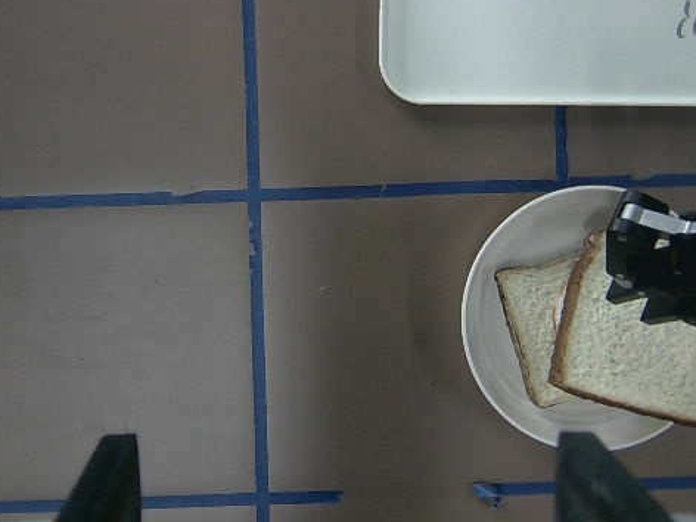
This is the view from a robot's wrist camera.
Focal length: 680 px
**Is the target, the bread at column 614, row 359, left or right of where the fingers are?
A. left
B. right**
B

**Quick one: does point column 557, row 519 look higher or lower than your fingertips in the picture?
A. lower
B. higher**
A

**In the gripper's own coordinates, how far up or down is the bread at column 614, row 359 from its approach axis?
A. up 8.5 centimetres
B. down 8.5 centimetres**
B

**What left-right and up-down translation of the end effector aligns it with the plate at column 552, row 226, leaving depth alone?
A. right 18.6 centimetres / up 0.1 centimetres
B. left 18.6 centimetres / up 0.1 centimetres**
A

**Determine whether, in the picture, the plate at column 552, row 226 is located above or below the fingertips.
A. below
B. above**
B

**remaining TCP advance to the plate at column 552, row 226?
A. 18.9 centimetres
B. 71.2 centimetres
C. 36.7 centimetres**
C

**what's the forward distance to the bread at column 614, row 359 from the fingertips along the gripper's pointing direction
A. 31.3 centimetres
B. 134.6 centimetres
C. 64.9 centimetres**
A

